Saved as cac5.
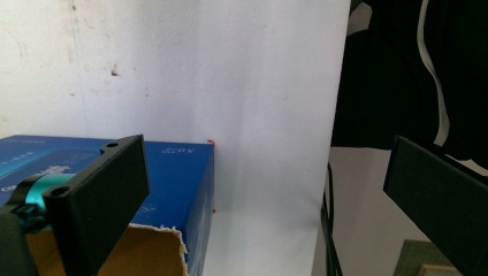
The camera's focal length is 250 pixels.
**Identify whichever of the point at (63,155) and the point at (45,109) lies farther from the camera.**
The point at (45,109).

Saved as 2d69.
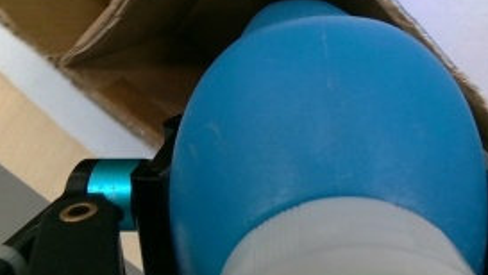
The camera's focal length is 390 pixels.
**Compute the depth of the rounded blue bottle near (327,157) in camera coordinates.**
6.8 centimetres.

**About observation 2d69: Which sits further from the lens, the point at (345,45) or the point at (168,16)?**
The point at (168,16).

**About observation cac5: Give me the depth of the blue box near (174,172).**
22.4 centimetres.

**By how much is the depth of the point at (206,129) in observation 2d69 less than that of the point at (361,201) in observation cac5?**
98.9 centimetres.

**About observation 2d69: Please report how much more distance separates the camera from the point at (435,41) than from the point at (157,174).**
18.8 centimetres.

